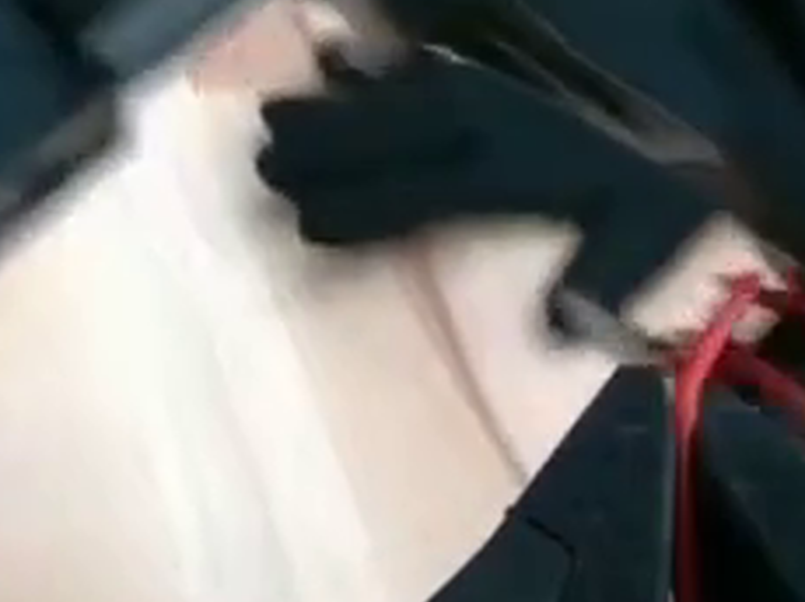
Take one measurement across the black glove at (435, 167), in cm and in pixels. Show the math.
Actual span: about 13.9 cm
Edges: (264, 106), (675, 254)
Span in the image = sqrt((675 - 264)^2 + (254 - 106)^2) = 437 px
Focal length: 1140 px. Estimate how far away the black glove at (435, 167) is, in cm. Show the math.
Depth = focal length * actual span / span in the image = 1140 * 13.9 / 437 = 36.3 cm
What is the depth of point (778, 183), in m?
0.127
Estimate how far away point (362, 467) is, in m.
0.294
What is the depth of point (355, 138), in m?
0.352
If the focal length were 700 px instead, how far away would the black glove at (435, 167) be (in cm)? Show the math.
Depth = focal length * actual span / span in the image = 700 * 13.9 / 437 = 22.3 cm
